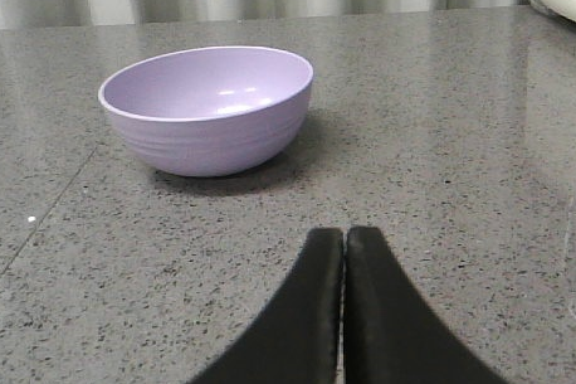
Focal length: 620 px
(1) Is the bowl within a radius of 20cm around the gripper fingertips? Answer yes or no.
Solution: no
